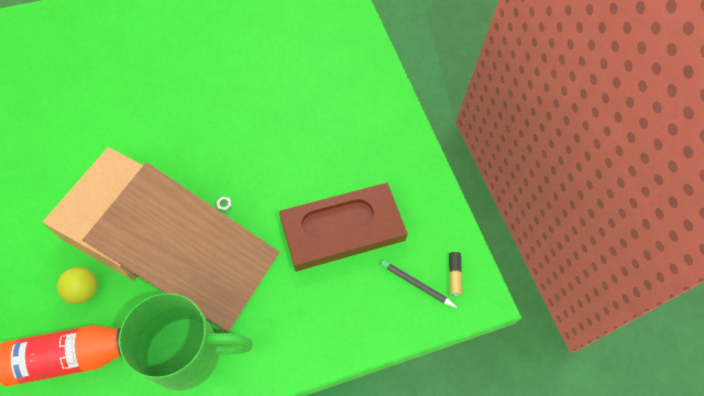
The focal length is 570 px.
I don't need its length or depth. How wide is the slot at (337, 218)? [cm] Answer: around 3.6 centimeters
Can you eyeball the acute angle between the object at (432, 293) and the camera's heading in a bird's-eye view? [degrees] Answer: around 62 deg
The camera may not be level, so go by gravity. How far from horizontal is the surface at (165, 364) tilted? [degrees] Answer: around 0 deg
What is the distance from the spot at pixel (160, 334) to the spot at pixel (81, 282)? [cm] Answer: around 9.9 centimeters
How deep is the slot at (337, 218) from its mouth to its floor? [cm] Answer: around 0.8 centimeters
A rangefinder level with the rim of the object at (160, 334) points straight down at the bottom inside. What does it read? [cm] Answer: around 8.6 centimeters
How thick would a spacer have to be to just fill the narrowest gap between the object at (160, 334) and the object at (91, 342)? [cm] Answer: around 0.6 centimeters
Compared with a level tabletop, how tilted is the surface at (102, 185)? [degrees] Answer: around 0 deg
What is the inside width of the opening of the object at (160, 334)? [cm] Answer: around 7.7 centimeters
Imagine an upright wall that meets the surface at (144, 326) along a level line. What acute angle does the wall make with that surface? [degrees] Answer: around 1 deg
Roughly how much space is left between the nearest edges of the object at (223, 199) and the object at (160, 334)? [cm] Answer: around 13.2 centimeters
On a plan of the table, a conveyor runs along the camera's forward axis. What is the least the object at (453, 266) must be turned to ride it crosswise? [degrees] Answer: around 87 deg
